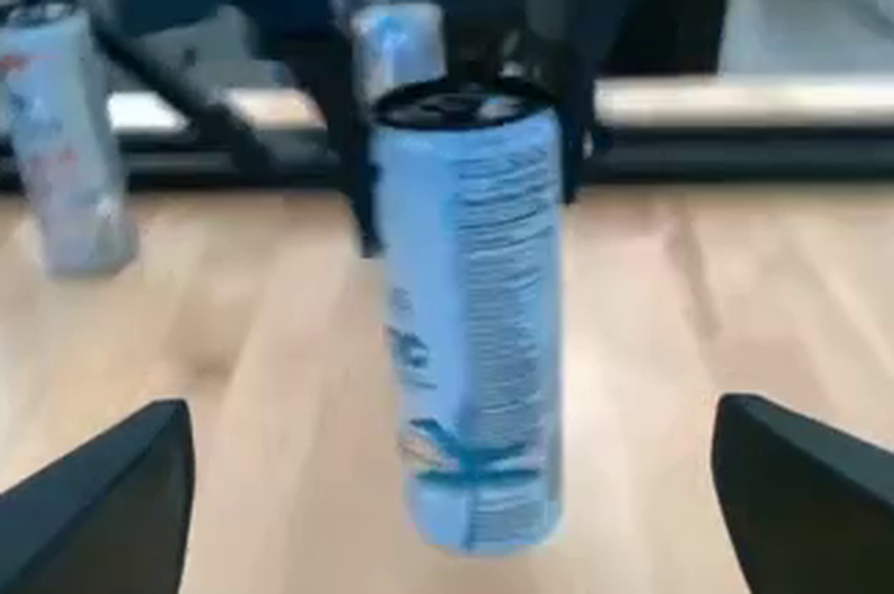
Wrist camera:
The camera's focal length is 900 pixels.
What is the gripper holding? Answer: Nothing
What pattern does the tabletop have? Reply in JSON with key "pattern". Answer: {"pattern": "wood grain"}
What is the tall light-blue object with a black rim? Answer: A drink can
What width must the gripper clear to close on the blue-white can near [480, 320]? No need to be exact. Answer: roughly 2 in
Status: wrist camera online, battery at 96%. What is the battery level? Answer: The battery is at 96%.
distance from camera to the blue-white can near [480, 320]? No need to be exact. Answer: Approximately 10 in.
